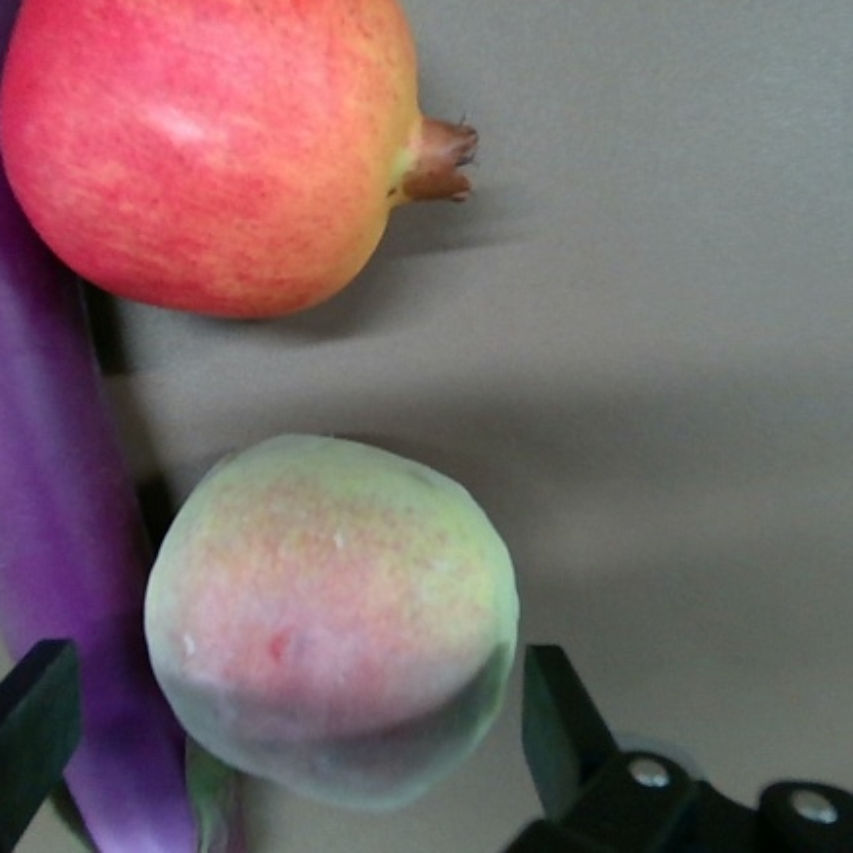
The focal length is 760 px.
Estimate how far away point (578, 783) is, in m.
0.113
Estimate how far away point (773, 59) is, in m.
0.188
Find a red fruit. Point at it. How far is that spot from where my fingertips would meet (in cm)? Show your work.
Where the fingertips would meet: pixel (307, 662), depth: about 16.4 cm
Red fruit: pixel (216, 130), depth: about 11.6 cm
Ahead = object depth - fingertip depth = 11.6 - 16.4 = -4.8 cm
Right of the fingertips: about -1.1 cm
Down from the fingertips: about -9.9 cm
Straight-line distance = sqrt(ahead^2 + right^2 + down^2) = sqrt((-4.8)^2 + (-1.1)^2 + (-9.9)^2) = 11.1 cm
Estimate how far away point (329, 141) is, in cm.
12.1
